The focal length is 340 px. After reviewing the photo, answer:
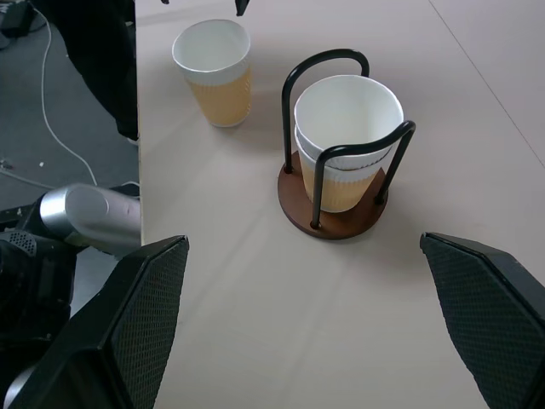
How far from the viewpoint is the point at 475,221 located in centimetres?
31.1

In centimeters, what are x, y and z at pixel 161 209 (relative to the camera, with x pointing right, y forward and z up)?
(-10.7, 34.0, -0.5)

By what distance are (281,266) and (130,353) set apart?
24.7 centimetres

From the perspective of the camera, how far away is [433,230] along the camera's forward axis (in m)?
0.308

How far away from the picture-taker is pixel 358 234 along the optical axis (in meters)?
0.313

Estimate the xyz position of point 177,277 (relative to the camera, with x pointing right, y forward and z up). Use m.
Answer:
(-0.025, 0.093, -0.020)

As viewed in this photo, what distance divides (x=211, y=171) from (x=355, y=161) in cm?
18.0

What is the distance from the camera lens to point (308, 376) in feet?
0.872

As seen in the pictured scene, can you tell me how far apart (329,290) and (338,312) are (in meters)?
0.019

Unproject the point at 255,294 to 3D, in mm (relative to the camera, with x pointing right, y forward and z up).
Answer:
(-10, 296, -79)

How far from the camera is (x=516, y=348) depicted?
0.064 metres

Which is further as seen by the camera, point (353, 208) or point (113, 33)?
point (113, 33)

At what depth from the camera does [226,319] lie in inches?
11.33

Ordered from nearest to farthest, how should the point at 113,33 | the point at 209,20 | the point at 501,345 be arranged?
1. the point at 501,345
2. the point at 209,20
3. the point at 113,33

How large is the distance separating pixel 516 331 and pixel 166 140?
36.9 cm

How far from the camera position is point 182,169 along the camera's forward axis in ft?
1.184

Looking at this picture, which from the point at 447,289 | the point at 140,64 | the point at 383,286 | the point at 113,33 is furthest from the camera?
the point at 113,33

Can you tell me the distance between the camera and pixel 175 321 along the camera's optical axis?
0.293ft

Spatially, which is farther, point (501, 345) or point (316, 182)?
point (316, 182)

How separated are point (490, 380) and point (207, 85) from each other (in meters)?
0.316

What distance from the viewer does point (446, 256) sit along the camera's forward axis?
0.295ft

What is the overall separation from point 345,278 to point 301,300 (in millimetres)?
43

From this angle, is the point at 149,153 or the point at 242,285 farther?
the point at 149,153
